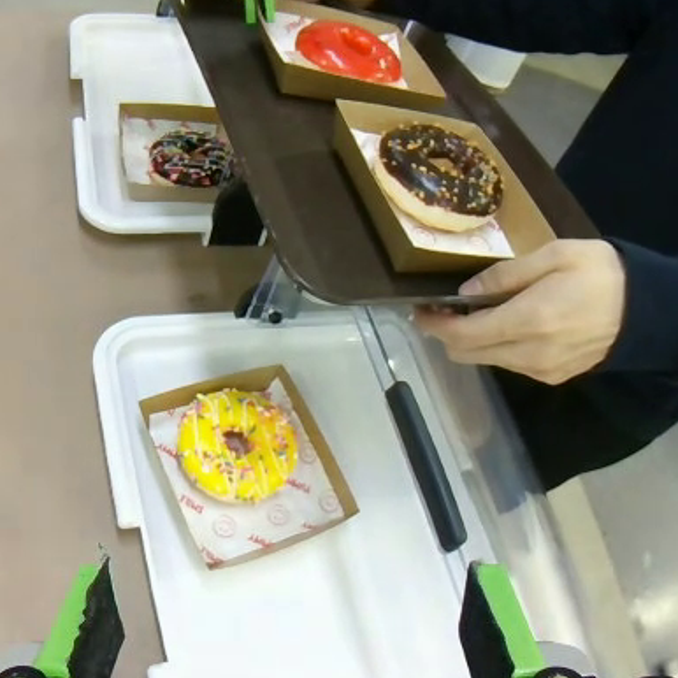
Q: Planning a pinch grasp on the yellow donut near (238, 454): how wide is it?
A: 9.3 cm
